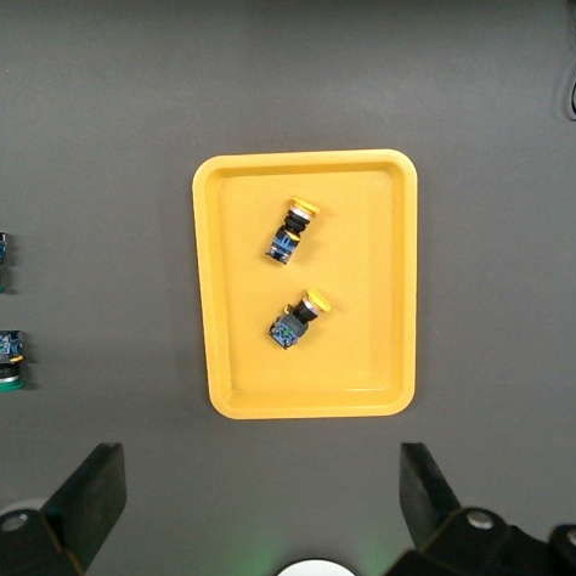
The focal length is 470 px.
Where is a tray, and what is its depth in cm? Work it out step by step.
Pixel: (237, 243)
Endpoints: (303, 152), (312, 416)
Apparent size = sqrt((312 - 303)^2 + (416 - 152)^2) = 264 px
Actual size: about 33.1 cm
Distance from the camera = focal length * actual size / apparent size = 470 * 33.1 / 264 = 58.9 cm
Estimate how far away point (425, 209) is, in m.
0.580
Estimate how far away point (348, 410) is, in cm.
60.9
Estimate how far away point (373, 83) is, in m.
0.553
